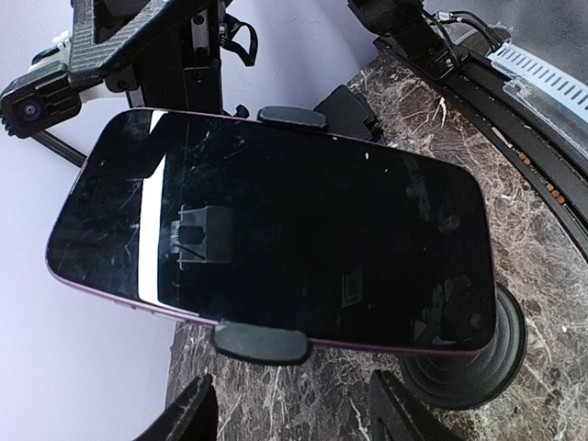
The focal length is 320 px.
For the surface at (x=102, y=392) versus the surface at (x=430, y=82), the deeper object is the surface at (x=102, y=392).
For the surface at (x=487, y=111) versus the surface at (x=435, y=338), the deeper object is the surface at (x=487, y=111).
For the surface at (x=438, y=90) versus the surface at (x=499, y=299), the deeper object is the surface at (x=438, y=90).
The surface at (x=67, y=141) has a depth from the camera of 29 inches.
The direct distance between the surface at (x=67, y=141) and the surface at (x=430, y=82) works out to 36 inches.
